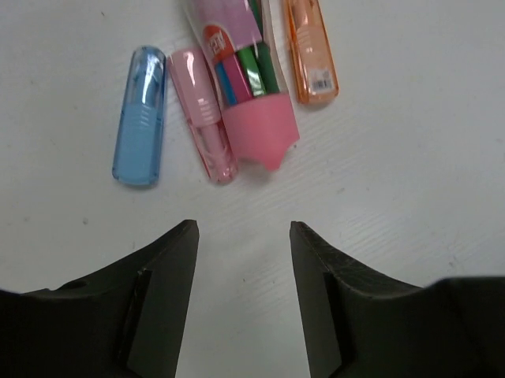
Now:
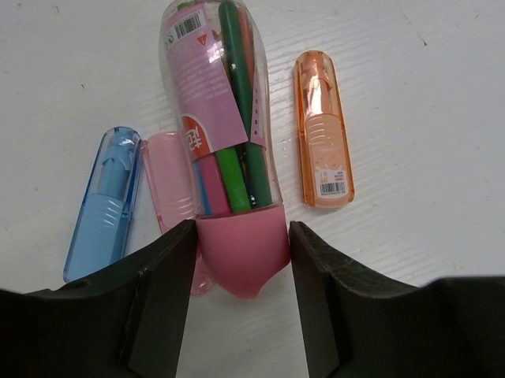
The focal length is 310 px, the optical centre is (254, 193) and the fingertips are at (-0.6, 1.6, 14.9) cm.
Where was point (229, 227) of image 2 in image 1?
[254, 108]
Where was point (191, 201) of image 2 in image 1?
[214, 103]
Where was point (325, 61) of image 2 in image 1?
out of view
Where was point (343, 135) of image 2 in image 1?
[326, 42]
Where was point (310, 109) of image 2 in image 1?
[298, 23]
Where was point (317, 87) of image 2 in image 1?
[302, 4]
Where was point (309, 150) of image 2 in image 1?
[301, 55]
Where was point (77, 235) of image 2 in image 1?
[121, 138]
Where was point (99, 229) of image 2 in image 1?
[139, 131]
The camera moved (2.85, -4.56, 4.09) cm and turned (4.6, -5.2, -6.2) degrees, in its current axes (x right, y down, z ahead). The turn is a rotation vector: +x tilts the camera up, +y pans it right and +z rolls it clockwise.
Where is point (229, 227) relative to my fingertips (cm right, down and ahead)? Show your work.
Match in image 1: (254, 108)
Lens distortion: small
Corrected for the turn = (254, 108) rotated by (-4.6, 5.2, 6.2) degrees = (290, 136)
Parallax in y = 136 - 227 = -91 px
Pixels from centre = 136 - 193 = -57 px
Depth = (focal length · move down - pixels from centre · move ahead) / parallax = (310 · (-4.56) - (-57) · 4.09) / (-91) = (-1413.6 - (-233.13)) / (-91) = -1180.47 / (-91) = 13.0 cm
Right of the camera = (x - centre x) · depth / focal length = (229 - 254) · 13.0 / 310 = -1.0 cm
Down from the camera = (y - centre y) · depth / focal length = (227 - 193) · 13.0 / 310 = 1.4 cm
From the fingertips = (right, down, depth) - fingertips = (-1.0, 1.4, 13.0) - (-0.6, 1.6, 14.9) = (-0.4, -0.2, -1.9) cm
Between the fingers? maybe
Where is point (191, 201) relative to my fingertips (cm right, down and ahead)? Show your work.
Match in image 1: (214, 103)
Lens distortion: small
Corrected for the turn = (214, 103) rotated by (-4.6, 5.2, 6.2) degrees = (251, 128)
Parallax in y = 128 - 201 = -73 px
Pixels from centre = 128 - 193 = -65 px
Depth = (focal length · move down - pixels from centre · move ahead) / parallax = (310 · (-4.56) - (-65) · 4.09) / (-73) = (-1413.6 - (-265.85)) / (-73) = -1147.75 / (-73) = 15.7 cm
Right of the camera = (x - centre x) · depth / focal length = (191 - 254) · 15.7 / 310 = -3.2 cm
Down from the camera = (y - centre y) · depth / focal length = (201 - 193) · 15.7 / 310 = 0.4 cm
From the fingertips = (right, down, depth) - fingertips = (-3.2, 0.4, 15.7) - (-0.6, 1.6, 14.9) = (-2.6, -1.2, 0.8) cm
Between the fingers? maybe
